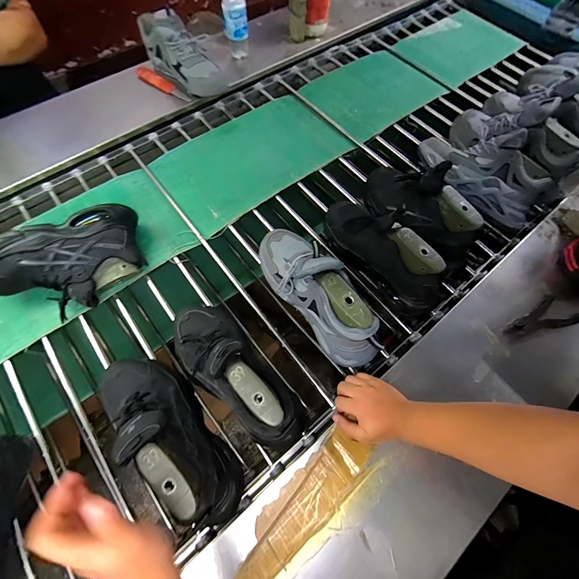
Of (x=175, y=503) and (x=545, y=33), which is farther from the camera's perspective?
(x=545, y=33)

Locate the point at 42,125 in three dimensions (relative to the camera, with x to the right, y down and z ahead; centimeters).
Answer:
(-65.8, -43.8, 77.9)

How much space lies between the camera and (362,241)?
574 mm

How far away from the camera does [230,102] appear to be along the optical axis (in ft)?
2.850

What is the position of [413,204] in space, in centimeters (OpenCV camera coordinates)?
(25.0, -17.3, 59.1)

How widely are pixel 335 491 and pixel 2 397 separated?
23.52 inches

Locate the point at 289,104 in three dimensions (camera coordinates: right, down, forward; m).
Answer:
(-0.001, -0.540, 0.854)

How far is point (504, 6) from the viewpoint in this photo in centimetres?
115.6

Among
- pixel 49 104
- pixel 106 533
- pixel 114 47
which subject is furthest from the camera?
pixel 114 47

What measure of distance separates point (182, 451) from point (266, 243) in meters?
0.372

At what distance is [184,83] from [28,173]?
0.460 m

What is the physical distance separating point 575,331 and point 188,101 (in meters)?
1.101

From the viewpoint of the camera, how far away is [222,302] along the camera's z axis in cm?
92.7

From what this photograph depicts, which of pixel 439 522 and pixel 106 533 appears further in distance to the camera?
pixel 439 522

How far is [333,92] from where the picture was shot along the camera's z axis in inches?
34.56

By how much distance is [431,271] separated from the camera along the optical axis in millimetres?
497

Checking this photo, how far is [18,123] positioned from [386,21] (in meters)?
1.241

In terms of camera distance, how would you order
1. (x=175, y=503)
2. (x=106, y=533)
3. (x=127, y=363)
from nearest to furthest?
(x=106, y=533)
(x=175, y=503)
(x=127, y=363)

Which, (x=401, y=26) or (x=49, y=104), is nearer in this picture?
(x=49, y=104)

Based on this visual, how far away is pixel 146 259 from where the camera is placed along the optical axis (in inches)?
24.48

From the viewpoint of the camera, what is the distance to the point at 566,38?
1.069 meters

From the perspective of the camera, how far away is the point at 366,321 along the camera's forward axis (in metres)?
0.444

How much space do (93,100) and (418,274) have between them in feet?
3.154
